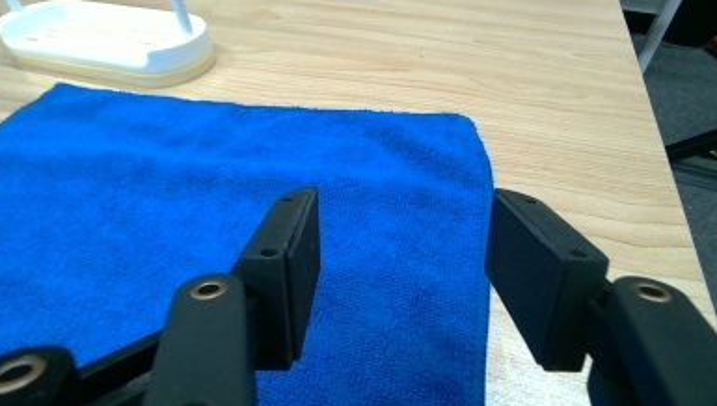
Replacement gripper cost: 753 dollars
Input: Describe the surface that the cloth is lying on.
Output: A light wood-grain tabletop
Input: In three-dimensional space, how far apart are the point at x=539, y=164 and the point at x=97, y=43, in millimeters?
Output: That's roughly 325 mm.
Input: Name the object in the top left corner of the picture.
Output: A white tray or stand base
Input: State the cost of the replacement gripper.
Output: The replacement gripper costs 753 dollars.
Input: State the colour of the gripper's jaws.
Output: Black
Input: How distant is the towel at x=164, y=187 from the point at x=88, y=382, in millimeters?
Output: 161 mm or so.
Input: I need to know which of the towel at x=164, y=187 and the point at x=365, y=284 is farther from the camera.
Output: It's the towel at x=164, y=187.
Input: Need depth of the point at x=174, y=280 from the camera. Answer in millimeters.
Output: 171 mm, roughly.
